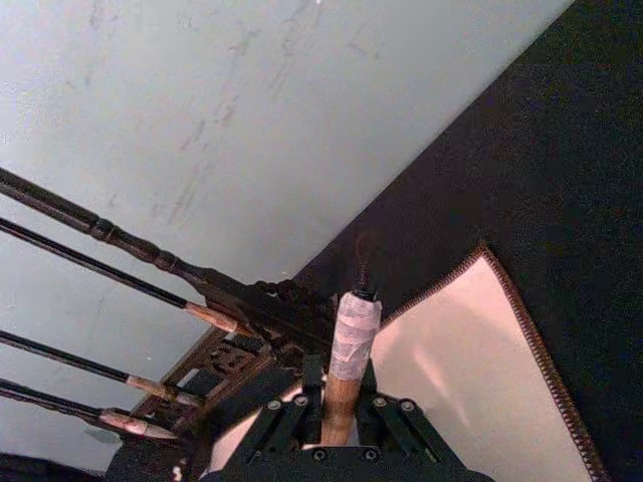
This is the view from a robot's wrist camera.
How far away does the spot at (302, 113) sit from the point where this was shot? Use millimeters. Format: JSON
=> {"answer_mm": 360}
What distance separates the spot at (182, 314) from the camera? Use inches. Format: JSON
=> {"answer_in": 21.7}
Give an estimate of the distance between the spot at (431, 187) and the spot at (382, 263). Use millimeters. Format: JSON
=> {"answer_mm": 78}
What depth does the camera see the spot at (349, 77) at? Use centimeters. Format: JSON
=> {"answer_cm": 33.8}
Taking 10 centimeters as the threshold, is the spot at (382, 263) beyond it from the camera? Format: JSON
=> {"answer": true}
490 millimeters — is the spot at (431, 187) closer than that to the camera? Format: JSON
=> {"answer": true}
